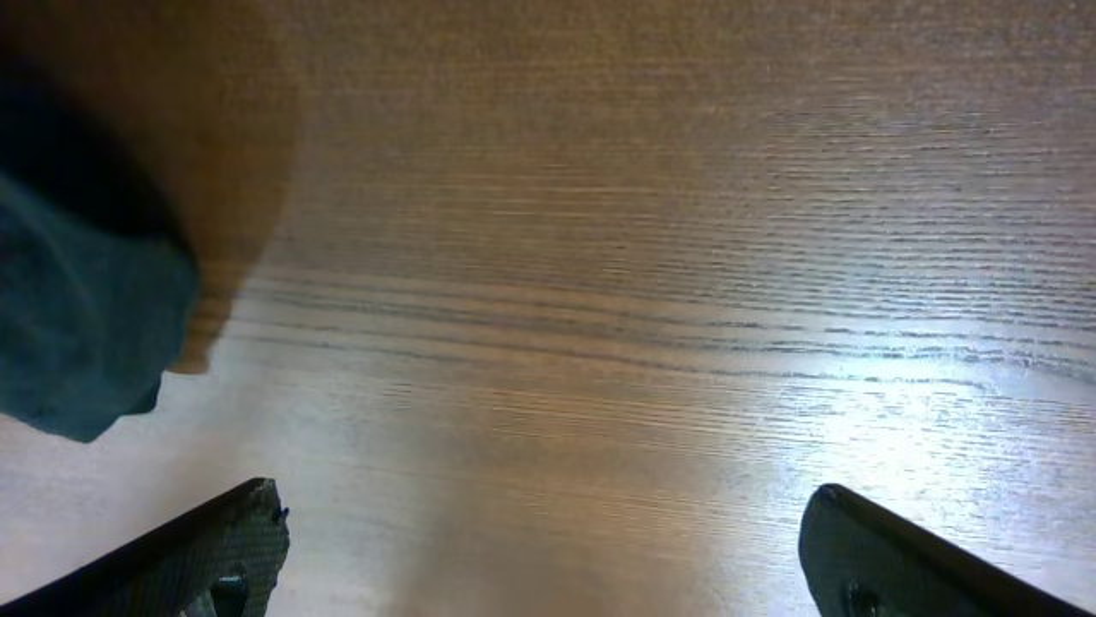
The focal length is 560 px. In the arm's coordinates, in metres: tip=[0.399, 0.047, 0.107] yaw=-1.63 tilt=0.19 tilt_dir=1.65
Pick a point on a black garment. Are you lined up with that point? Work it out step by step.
Black garment: pixel (96, 263)
Going straight down, the gripper lands at: (607, 262)
Error right in the picture ≈ -0.181 m
Error up in the picture ≈ -0.002 m
Picture right, in the arm's axes = (cos(yaw), sin(yaw)) = (cos(-1.63), sin(-1.63)) = (-0.059, -0.998)
Picture up, in the arm's axes = (-sin(yaw), cos(yaw)) = (0.998, -0.059)
Move = error right × picture right + error up × picture up = -0.181 × (-0.059, -0.998) + (-0.002) × (0.998, -0.059) = (0.009, 0.181) m
Target = tip + move = (0.399, 0.047) + (0.009, 0.181) = (0.408, 0.228) m
Length of the move = √(0.009² + 0.181²) = 0.181 m
Lined up (within 0.02 m)? 0.181 ≥ 0.02, so no
